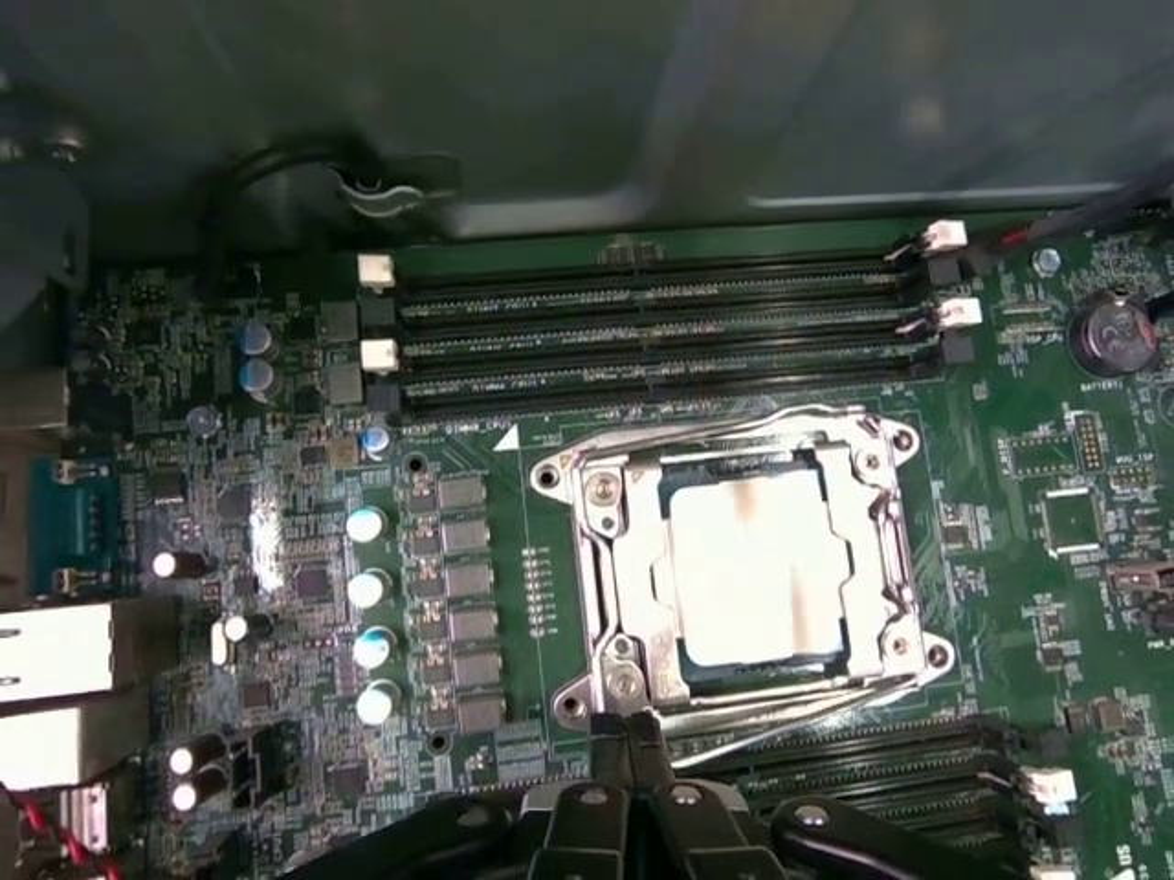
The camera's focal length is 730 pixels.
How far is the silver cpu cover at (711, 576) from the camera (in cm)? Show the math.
Real size ≈ 8.3 cm
Endpoints: (582, 592), (908, 552)
Size in pixels = √((908 - 582)² + (592 - 552)²) = 328 px
Depth = focal length × real size / size in pixels = 730 × 8.3 / 328 = 18.5 cm
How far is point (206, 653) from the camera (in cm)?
16.8
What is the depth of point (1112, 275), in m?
0.207
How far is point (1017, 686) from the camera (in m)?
0.187
